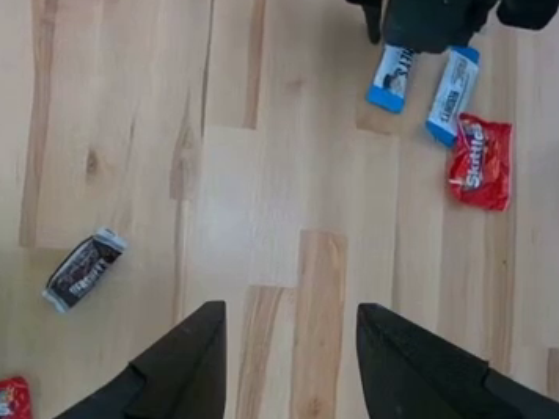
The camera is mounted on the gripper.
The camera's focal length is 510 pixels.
Q1. Estimate how far from the lens the small dark wrapped sweet at (82, 269) is. Measure in m. Round it. Format: JSON
A1. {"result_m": 0.36}

Q2. Estimate how far from the lens the surface at (102, 203) is. Measure in m. Round it. Format: JSON
A2. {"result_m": 0.38}

Q3. Estimate how far from the lens the surface at (316, 214) is. Measure in m. Round it. Format: JSON
A3. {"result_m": 0.43}

Q4. Estimate how far from the lens the surface at (113, 171) is. Measure in m. Round it. Format: JSON
A4. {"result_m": 0.39}

